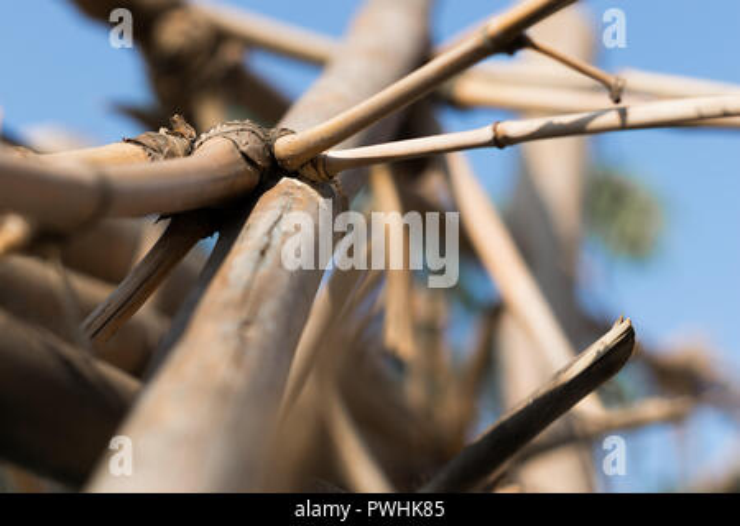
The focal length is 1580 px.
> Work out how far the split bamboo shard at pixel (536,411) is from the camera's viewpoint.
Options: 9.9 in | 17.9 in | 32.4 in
32.4 in
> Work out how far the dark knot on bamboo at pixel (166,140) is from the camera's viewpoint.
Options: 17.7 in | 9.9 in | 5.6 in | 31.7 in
31.7 in
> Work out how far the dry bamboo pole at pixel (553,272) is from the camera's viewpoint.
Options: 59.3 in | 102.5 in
59.3 in
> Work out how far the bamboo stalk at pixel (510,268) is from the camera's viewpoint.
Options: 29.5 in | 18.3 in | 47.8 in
47.8 in
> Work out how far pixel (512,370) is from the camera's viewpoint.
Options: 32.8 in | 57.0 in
57.0 in
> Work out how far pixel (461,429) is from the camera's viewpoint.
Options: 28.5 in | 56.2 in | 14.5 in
56.2 in
